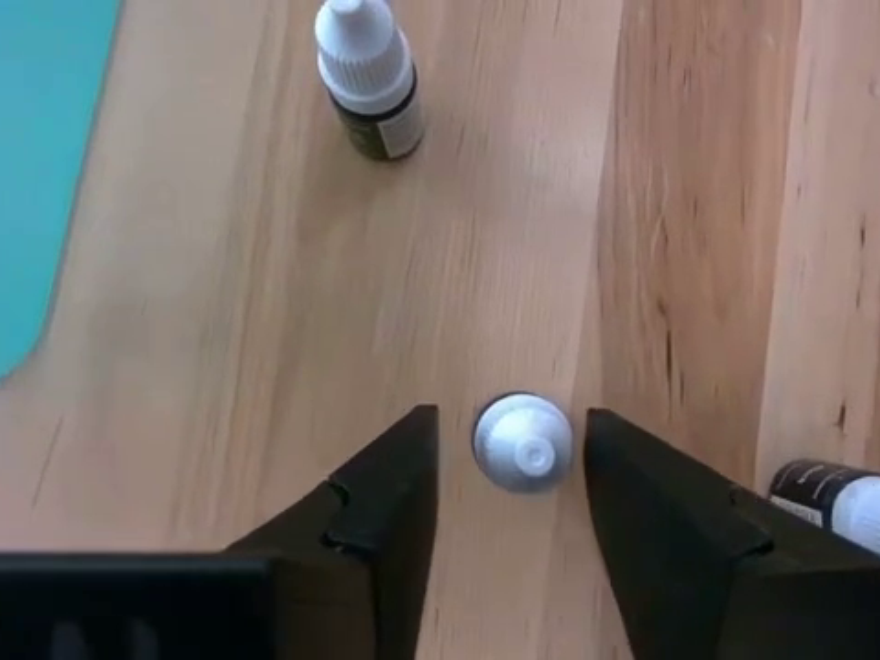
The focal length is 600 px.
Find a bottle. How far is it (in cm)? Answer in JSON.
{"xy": [363, 54], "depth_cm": 10.4}
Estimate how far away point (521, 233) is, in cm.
14.0
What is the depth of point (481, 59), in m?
0.144
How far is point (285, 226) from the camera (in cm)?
14.0
